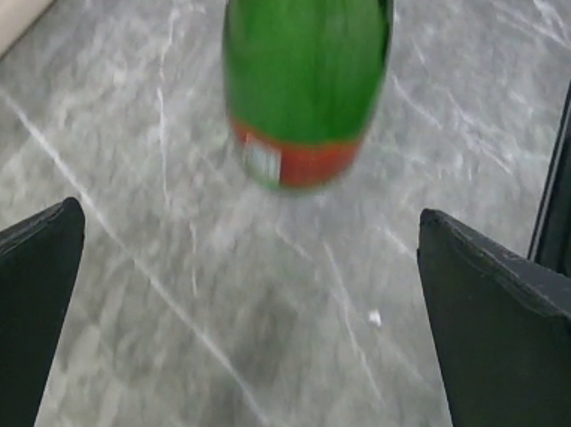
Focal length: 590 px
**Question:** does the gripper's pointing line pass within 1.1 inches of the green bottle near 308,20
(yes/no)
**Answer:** Yes.

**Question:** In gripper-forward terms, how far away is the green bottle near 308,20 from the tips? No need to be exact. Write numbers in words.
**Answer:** Three inches.

